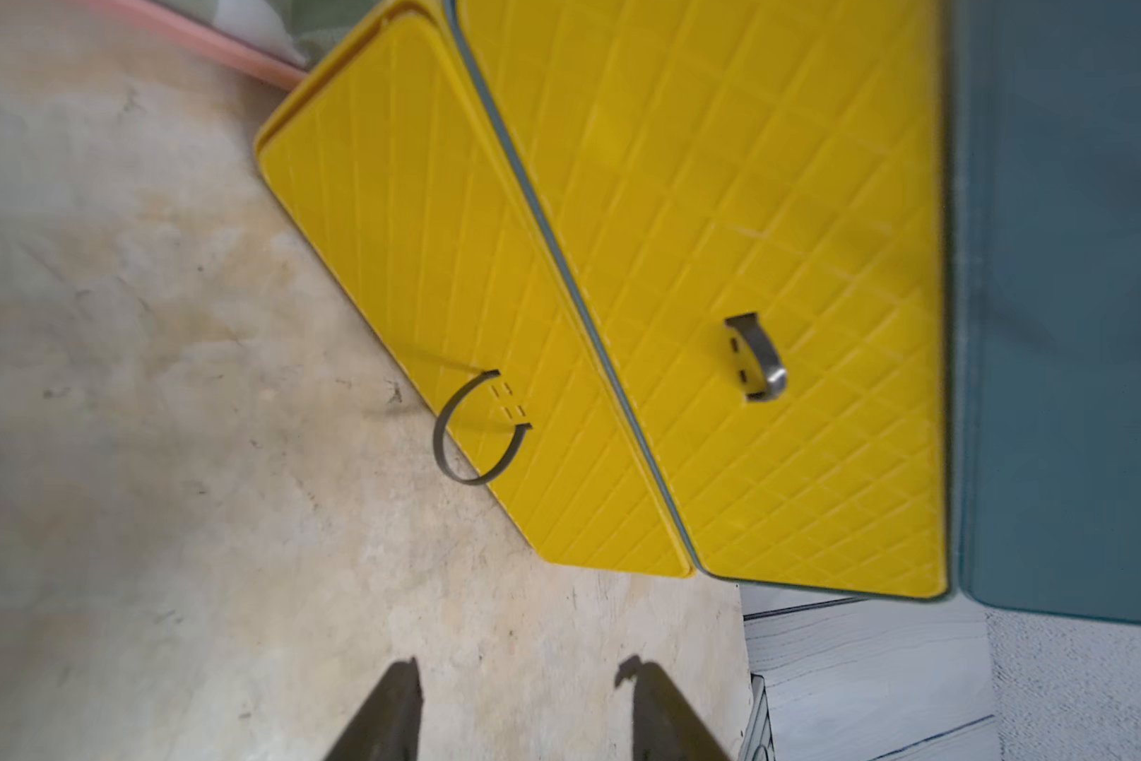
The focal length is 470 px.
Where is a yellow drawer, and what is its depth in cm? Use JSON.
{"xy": [385, 167], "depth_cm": 11.6}
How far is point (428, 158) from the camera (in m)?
0.11
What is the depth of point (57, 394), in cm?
9.8
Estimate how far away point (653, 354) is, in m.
0.12
